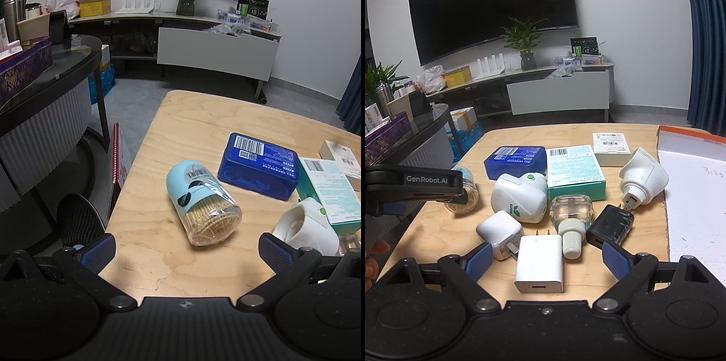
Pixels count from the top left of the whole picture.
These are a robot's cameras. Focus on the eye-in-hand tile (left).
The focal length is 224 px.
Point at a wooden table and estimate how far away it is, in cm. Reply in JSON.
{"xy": [204, 130], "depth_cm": 32.3}
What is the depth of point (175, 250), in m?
0.19
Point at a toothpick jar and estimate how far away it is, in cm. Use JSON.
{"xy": [204, 203], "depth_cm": 17.7}
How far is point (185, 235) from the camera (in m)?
0.21
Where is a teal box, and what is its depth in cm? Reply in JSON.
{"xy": [333, 194], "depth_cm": 21.9}
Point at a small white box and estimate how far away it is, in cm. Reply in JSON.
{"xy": [344, 164], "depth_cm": 27.1}
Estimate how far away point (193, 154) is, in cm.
28.4
